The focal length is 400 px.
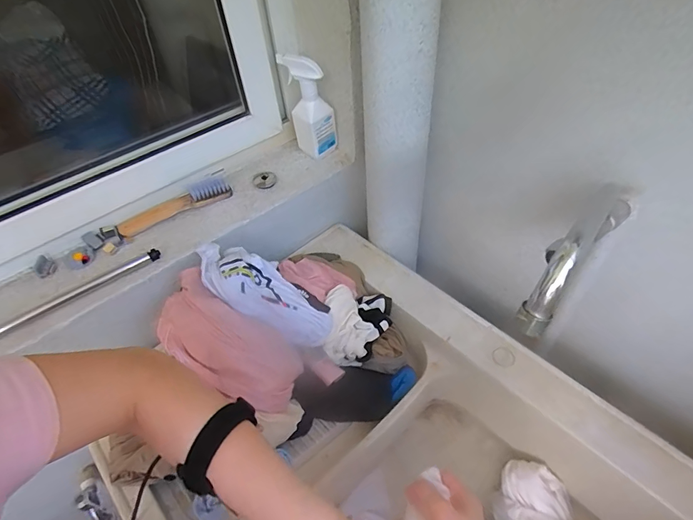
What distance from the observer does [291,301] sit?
62.3 cm

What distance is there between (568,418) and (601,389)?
140mm

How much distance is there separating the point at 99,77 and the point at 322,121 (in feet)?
4.685

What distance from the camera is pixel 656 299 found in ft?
1.834

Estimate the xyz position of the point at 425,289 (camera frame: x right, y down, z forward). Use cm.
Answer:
(14.8, 5.4, 74.9)

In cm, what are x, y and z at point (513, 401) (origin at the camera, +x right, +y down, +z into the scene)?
(29.8, 25.2, 71.5)

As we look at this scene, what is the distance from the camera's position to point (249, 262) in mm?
607

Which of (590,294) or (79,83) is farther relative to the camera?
(79,83)

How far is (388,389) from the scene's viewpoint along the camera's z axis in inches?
28.13

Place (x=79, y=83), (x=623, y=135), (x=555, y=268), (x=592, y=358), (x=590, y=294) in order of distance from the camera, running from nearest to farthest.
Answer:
(x=555, y=268)
(x=623, y=135)
(x=590, y=294)
(x=592, y=358)
(x=79, y=83)

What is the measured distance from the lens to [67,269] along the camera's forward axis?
66.5 centimetres

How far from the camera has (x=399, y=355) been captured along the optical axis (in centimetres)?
73.6

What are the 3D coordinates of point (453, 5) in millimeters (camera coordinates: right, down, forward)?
(155, -367, 579)

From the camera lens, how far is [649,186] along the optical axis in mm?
503

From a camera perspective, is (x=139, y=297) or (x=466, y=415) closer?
(x=139, y=297)

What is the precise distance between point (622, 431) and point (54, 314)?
861 mm

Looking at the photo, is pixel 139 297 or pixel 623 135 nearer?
pixel 623 135

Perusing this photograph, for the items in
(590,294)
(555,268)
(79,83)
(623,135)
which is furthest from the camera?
(79,83)

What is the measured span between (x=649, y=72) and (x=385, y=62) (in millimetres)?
310

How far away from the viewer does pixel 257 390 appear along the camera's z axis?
1.821ft

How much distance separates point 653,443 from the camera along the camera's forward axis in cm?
58.0

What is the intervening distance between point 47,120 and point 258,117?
142.6 cm

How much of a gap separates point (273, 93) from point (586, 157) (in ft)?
1.820
